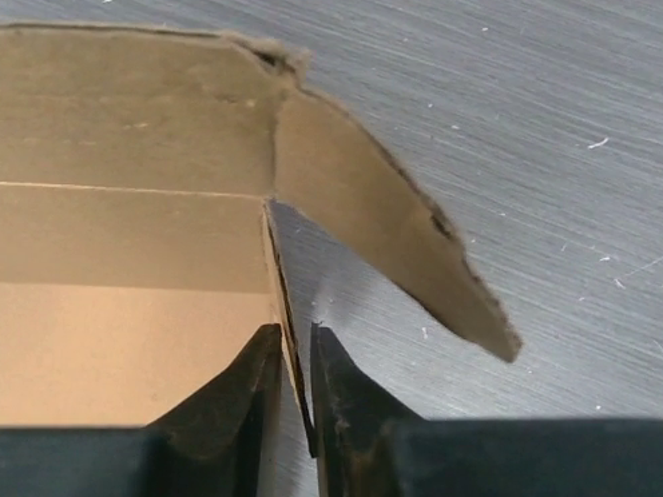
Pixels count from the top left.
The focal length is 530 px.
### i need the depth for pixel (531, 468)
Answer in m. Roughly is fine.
0.03 metres

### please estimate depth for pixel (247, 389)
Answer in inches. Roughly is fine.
4 inches

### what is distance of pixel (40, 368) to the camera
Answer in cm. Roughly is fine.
37 centimetres

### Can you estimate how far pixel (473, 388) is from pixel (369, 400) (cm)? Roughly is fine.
29 centimetres

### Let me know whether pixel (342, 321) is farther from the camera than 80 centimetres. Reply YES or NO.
NO

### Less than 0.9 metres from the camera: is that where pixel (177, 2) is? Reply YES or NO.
YES

